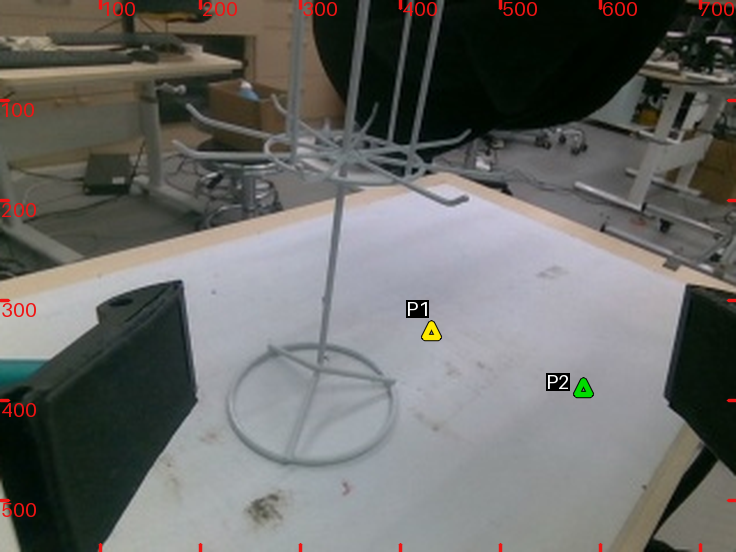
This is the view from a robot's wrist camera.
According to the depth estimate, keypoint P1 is 20.4 inches from the camera.
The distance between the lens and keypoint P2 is 18.4 inches.
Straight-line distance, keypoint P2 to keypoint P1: 6.1 inches.
